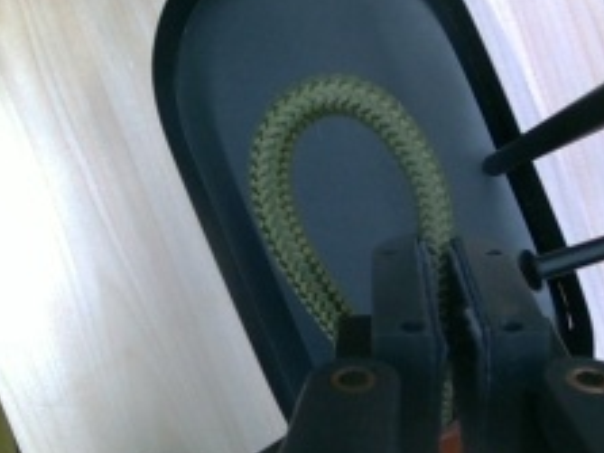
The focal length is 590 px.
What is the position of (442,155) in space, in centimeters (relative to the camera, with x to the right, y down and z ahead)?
(7.2, -3.6, 29.7)

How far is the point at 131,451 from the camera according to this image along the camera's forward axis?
0.314 metres

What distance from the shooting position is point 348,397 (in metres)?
0.067

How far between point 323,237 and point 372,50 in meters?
0.098

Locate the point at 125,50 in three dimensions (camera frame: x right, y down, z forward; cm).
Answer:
(-8.7, -8.8, 31.4)

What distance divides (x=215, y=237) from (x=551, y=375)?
0.826ft

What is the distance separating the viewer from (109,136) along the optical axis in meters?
0.314

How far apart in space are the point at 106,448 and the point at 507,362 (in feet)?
0.950

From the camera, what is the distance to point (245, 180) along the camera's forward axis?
1.006 feet

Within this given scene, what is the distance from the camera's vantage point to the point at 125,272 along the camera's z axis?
31.4cm

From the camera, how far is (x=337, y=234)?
0.302 metres

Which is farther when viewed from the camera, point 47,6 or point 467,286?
point 47,6

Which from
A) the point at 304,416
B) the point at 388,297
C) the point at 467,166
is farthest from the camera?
the point at 467,166

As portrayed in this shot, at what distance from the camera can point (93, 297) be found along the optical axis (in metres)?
0.316

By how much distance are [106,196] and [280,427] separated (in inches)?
5.80

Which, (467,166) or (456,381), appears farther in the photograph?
(467,166)

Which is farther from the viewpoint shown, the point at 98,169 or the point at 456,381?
the point at 98,169

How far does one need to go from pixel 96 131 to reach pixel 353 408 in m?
0.281

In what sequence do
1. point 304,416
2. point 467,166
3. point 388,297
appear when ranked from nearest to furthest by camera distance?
point 304,416
point 388,297
point 467,166

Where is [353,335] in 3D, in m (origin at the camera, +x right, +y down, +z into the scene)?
(0.008, 0.016, 0.086)

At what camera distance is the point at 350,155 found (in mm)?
302

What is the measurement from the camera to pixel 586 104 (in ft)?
0.547
